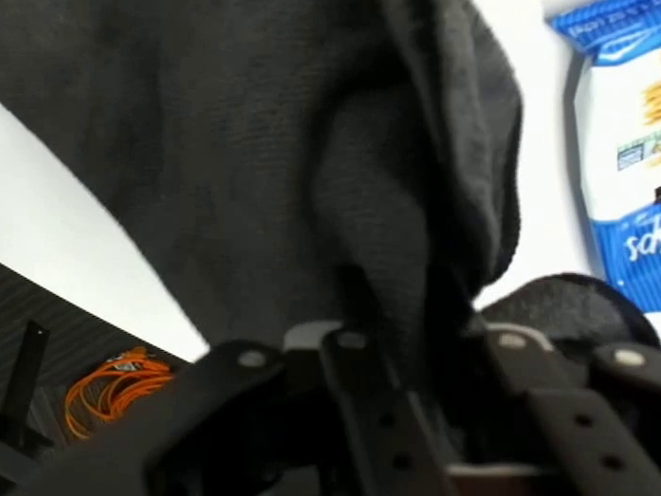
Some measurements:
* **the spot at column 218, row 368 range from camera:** 11.6 cm.
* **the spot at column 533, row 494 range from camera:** 9.5 cm.
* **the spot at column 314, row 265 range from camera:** 17.3 cm.
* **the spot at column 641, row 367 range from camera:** 12.4 cm.
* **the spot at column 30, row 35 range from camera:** 27.3 cm.
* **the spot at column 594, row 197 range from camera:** 34.9 cm.
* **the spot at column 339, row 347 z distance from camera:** 12.5 cm.
